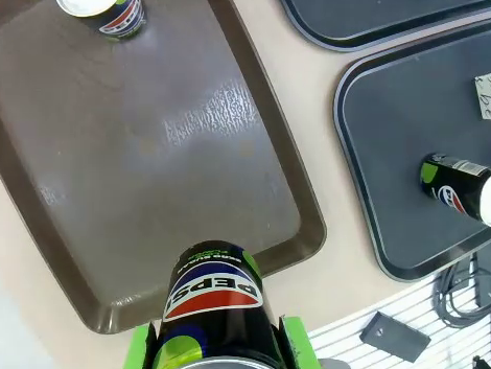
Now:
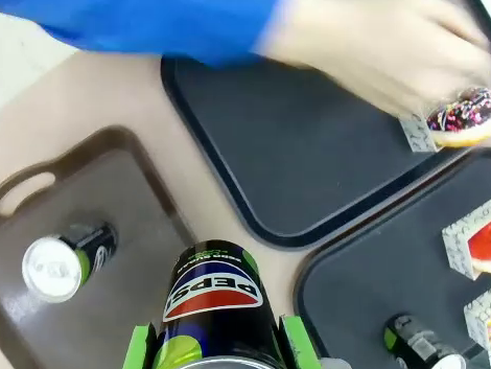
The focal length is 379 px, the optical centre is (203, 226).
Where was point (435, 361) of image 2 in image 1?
[488, 176]
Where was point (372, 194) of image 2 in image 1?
[411, 21]
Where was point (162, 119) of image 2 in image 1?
out of view
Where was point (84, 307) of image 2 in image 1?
[95, 98]
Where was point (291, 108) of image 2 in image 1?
out of view
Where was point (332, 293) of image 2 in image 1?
[371, 111]
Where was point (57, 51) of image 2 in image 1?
out of view
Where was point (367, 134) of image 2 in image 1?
out of view
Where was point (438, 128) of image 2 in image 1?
out of view
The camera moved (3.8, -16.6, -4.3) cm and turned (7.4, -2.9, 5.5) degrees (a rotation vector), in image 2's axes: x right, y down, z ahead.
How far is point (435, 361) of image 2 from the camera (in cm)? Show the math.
In image 1: (488, 176)
Lens distortion: too large to triangulate
Depth ≈ 30.3 cm
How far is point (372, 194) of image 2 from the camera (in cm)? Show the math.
In image 1: (411, 21)
Lens distortion: too large to triangulate
Depth ≈ 38.2 cm
